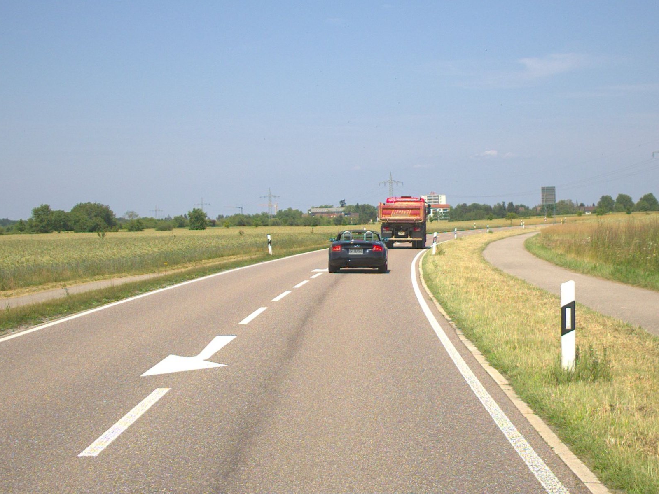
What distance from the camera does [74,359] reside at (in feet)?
50.3

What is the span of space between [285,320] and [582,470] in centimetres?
1294

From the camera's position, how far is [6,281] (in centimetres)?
4345

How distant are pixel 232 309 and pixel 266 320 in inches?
100

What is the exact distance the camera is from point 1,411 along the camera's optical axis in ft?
37.0

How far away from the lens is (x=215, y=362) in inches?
594

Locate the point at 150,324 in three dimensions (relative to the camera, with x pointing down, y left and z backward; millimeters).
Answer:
(1131, 2626, -20750)

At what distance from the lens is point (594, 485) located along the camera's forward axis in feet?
27.1

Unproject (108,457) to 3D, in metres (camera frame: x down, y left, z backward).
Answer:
(1.35, 1.43, -9.12)

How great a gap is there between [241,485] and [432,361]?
7.51 metres

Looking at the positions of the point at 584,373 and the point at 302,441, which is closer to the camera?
the point at 302,441

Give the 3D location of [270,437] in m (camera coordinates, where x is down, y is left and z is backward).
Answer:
(1.34, 0.42, -10.00)

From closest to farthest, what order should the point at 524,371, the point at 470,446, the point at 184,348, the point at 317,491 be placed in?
the point at 317,491, the point at 470,446, the point at 524,371, the point at 184,348

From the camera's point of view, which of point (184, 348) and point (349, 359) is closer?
point (349, 359)

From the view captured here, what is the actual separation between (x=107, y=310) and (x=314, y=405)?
12457 millimetres

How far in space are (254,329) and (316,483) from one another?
37.6ft

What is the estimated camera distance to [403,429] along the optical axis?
10.4 m

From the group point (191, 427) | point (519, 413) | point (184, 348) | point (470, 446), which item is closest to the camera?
point (470, 446)

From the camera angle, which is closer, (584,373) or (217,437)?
(217,437)

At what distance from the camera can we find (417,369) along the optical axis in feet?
47.7

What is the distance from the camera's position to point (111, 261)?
57.5 m

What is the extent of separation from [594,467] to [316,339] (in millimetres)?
9470

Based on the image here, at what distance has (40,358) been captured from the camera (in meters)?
15.4
